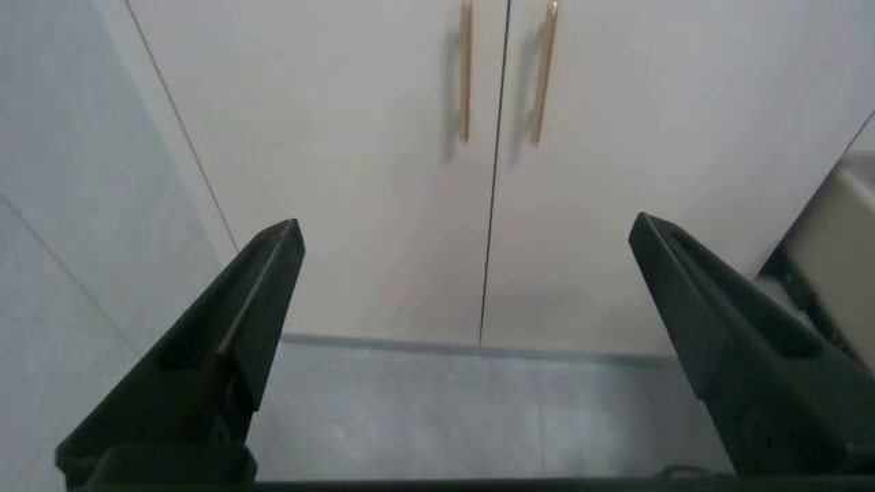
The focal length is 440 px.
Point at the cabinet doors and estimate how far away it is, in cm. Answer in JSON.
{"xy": [615, 178], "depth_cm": 53.5}
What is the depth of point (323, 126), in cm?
52.4
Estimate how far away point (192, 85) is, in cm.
50.5
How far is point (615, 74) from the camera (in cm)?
44.7
